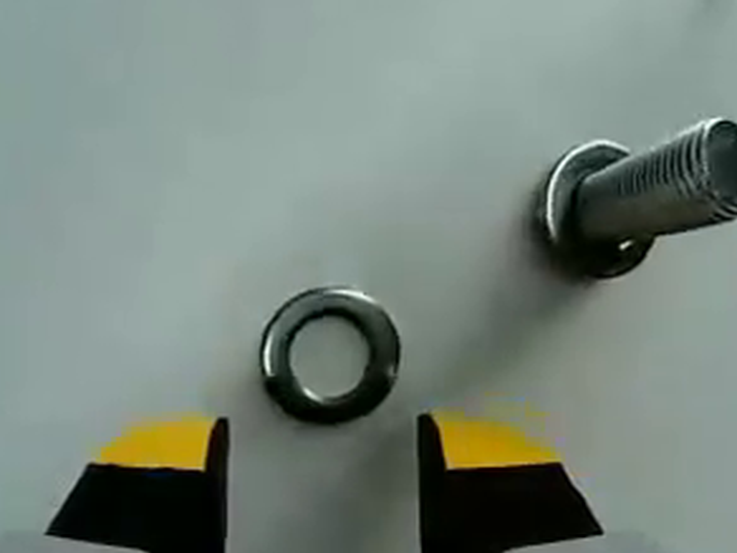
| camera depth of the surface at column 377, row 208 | 0.145 m. |
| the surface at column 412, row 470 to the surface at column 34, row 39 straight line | 0.178 m. |
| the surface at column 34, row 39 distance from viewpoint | 0.136 m. |
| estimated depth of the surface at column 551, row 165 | 0.150 m. |
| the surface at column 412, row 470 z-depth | 0.145 m. |
